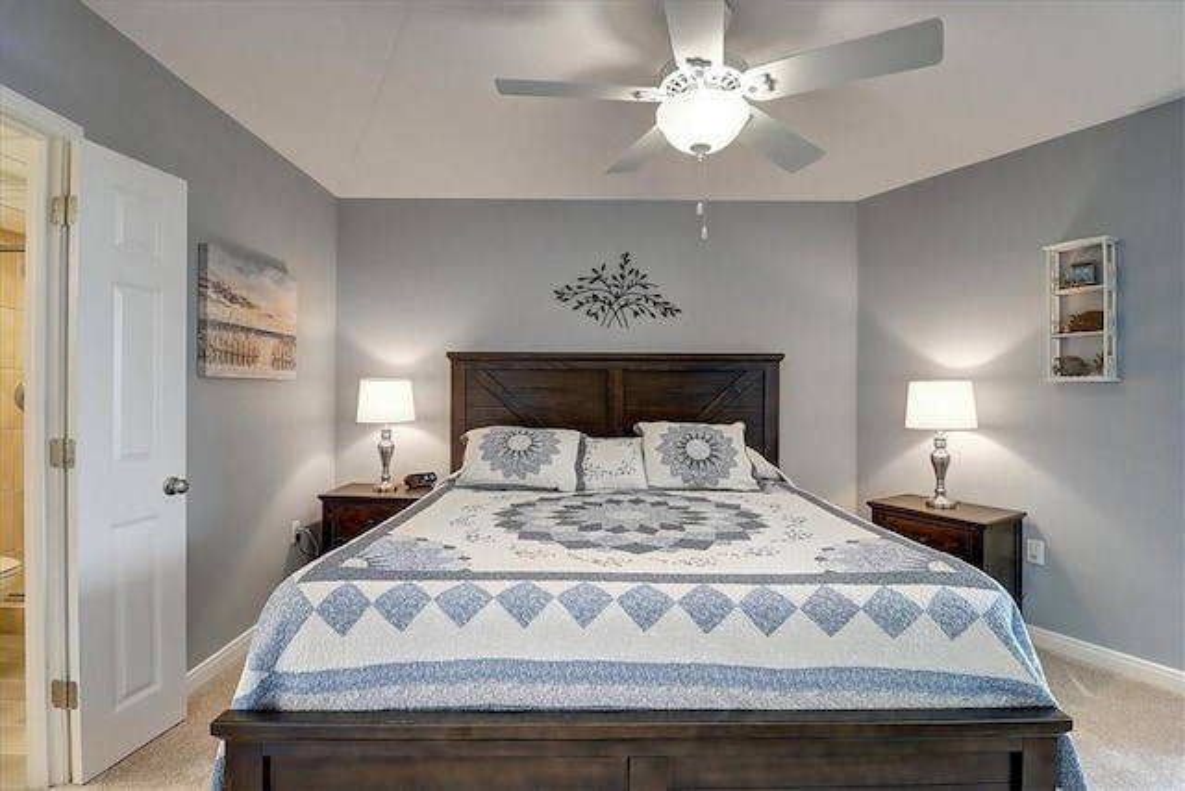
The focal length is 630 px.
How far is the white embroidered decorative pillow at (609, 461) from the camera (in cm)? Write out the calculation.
Edge pixels: (580, 465), (644, 465)
True size ≈ 34.3 cm
Size in pixels = 644 - 580 = 64 px
Depth = focal length · true size / size in pixels = 630 · 34.3 / 64 = 337.6 cm
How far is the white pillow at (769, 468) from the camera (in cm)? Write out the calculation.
Edge pixels: (746, 447), (792, 484)
True size ≈ 32.1 cm
Size in pixels = √((792 - 746)² + (484 - 447)²) = 59 px
Depth = focal length · true size / size in pixels = 630 · 32.1 / 59 = 342.8 cm
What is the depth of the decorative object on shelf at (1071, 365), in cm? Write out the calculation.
Edge pixels: (1051, 366), (1091, 366)
True size ≈ 19.2 cm
Size in pixels = 1091 - 1051 = 40 px
Depth = focal length · true size / size in pixels = 630 · 19.2 / 40 = 302.4 cm
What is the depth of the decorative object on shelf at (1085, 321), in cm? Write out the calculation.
Edge pixels: (1064, 323), (1104, 321)
True size ≈ 18.8 cm
Size in pixels = √((1104 - 1064)² + (323 - 321)²) = 40 px
Depth = focal length · true size / size in pixels = 630 · 18.8 / 40 = 296.1 cm
